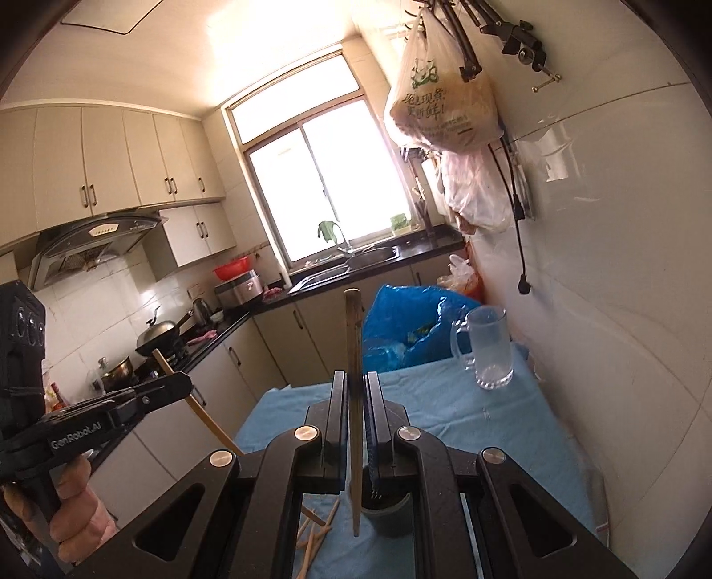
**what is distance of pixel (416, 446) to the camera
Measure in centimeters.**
It's about 7.2 centimeters away.

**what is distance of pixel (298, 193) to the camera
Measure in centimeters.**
It's about 207.6 centimeters away.

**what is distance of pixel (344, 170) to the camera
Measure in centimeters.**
It's about 193.5 centimeters away.

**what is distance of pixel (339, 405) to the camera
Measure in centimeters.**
It's about 9.3 centimeters away.

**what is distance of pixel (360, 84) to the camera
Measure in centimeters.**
It's about 161.0 centimeters away.

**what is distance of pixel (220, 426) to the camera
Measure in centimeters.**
It's about 123.4 centimeters away.

